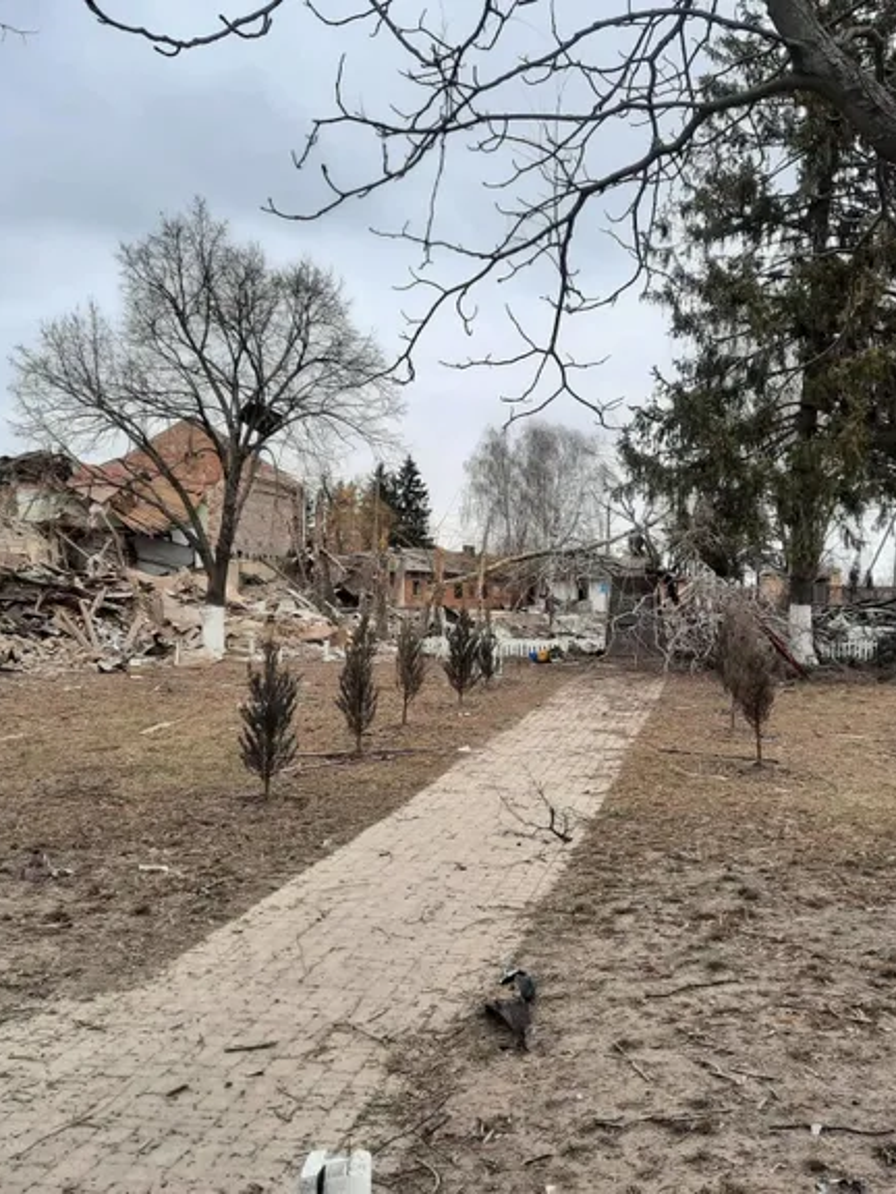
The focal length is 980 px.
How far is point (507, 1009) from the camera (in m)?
3.68
